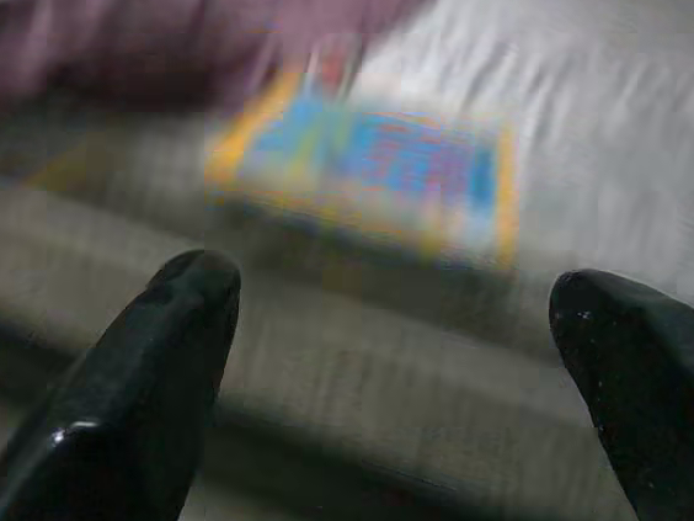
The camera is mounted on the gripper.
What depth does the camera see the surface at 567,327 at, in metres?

Looks like 0.094 m.

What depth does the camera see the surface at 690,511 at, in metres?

Looks like 0.060 m.

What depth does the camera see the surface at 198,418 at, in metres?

Looks like 0.081 m.

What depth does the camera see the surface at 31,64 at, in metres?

Looks like 0.278 m.

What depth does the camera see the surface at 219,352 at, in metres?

Looks like 0.090 m.

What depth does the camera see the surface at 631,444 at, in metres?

Looks like 0.072 m.

